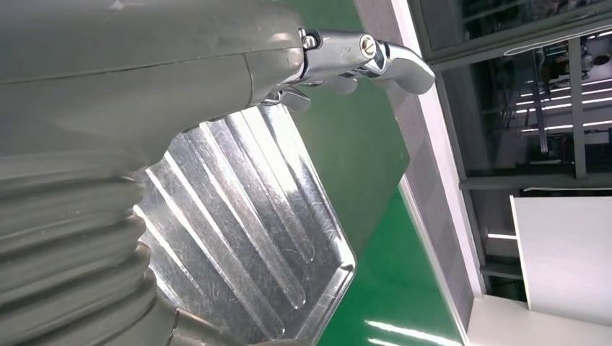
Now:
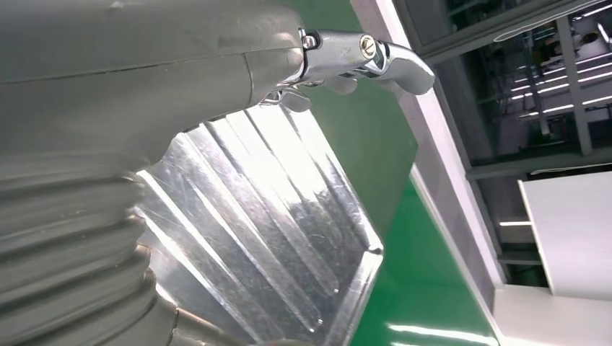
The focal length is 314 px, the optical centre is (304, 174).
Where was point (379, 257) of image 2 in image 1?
[350, 273]
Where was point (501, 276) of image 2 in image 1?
[482, 286]
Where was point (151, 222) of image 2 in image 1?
hidden
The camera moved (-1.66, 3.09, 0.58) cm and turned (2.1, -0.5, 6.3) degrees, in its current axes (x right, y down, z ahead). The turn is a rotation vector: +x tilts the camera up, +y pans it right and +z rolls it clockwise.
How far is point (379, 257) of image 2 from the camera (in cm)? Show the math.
Same point in image 1: (350, 273)
Lens distortion: small
Without the rotation = (350, 273) rotated by (-2.1, 0.5, -6.3) degrees = (365, 280)
Shift in y = 280 - 257 = 23 px
Pixels from centre = 280 - 174 = 106 px
Depth = (focal length * move down - pixels from centre * move ahead) / shift = (314 * 3.09 - 106 * 0.58) / 23 = (970.26 - 61.48) / 23 = 908.78 / 23 = 39.5 cm
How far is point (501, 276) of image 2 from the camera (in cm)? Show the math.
Same point in image 1: (482, 286)
Lens distortion: small
Without the rotation = (482, 286) rotated by (-2.1, 0.5, -6.3) degrees = (500, 279)
Shift in y = 279 - 276 = 3 px, too small to triangulate
Depth by eye ≈ 392.4 cm
